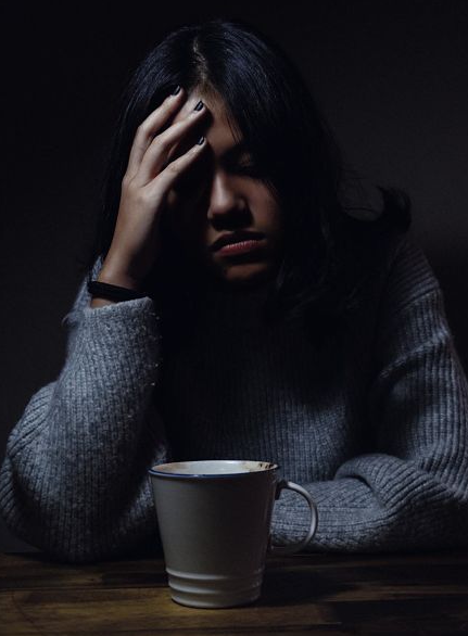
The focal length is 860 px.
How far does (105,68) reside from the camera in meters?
1.43

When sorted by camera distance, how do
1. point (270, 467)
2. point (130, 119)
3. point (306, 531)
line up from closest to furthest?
1. point (270, 467)
2. point (306, 531)
3. point (130, 119)

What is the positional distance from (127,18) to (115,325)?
676mm

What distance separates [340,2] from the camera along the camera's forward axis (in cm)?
139

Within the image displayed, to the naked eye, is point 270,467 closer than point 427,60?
Yes

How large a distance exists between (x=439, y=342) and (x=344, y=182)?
418mm

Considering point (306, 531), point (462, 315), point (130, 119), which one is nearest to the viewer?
point (306, 531)

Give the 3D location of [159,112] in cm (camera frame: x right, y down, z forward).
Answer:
(-9, -25, 106)

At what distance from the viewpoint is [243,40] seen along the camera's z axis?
1081mm

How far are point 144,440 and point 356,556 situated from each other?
28 cm

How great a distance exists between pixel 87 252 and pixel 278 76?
487 mm

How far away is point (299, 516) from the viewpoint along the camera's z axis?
3.05 ft

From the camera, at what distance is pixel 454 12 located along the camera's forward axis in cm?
137

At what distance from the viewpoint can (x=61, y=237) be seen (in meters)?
1.45

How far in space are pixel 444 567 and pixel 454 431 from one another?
0.78 feet

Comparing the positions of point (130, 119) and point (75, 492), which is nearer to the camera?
point (75, 492)

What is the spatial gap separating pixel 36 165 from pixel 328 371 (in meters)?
0.63

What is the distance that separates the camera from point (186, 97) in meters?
1.06

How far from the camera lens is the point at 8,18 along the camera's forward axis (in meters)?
1.42

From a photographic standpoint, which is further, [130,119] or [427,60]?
[427,60]

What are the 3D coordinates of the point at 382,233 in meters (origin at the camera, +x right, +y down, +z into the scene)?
(0.21, -0.12, 1.20)

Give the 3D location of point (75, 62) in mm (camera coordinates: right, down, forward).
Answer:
(-262, -422, 1426)

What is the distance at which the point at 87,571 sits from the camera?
2.66ft
